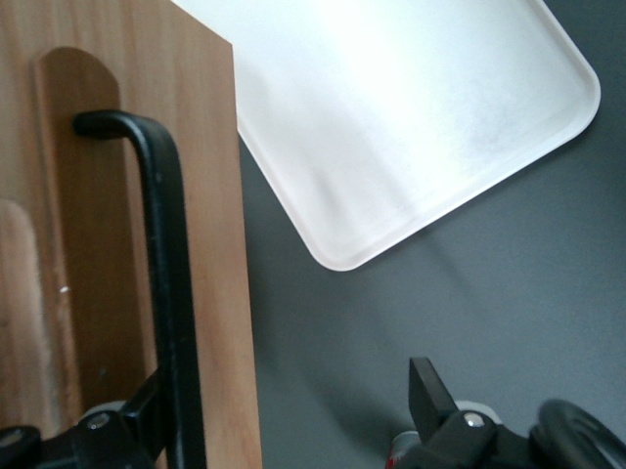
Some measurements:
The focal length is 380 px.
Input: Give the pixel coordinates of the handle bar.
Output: <166, 244>
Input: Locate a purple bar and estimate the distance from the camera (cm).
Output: not in this picture
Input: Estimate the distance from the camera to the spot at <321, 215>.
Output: about 36.9 cm
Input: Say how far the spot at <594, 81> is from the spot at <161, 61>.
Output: about 30.4 cm
